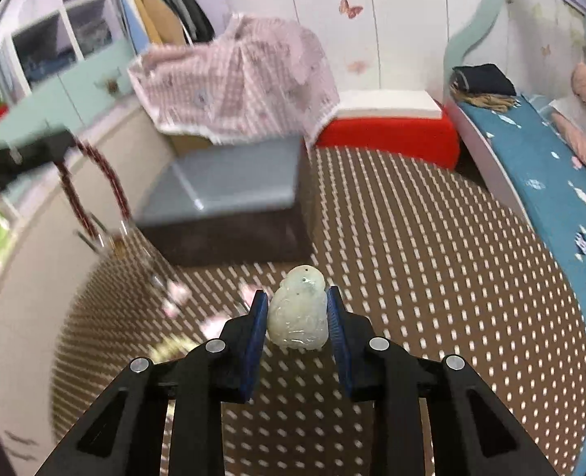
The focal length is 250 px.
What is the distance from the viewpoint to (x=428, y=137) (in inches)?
40.23

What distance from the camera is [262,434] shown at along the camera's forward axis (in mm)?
127

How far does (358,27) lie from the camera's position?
942 mm

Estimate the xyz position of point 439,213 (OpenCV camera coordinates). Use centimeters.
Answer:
(13.5, -2.2, 20.6)

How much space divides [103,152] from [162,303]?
2.333 ft

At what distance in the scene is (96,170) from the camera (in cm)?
59.4

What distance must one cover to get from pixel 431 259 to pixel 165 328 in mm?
233

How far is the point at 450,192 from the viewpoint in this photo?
21.7 centimetres

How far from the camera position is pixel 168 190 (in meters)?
0.205

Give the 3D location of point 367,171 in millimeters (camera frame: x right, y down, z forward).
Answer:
(81, -72, 262)

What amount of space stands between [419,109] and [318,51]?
1.825 ft

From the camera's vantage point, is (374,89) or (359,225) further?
(374,89)

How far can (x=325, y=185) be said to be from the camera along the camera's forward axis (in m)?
0.261

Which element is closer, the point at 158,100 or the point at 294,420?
the point at 294,420

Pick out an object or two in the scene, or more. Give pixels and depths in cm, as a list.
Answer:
- pendant (298, 313): 11.5 cm
- table (442, 251): 18.1 cm

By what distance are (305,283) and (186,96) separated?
83.1cm

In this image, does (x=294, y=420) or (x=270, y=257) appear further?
(x=270, y=257)

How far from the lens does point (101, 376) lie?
16.8 cm
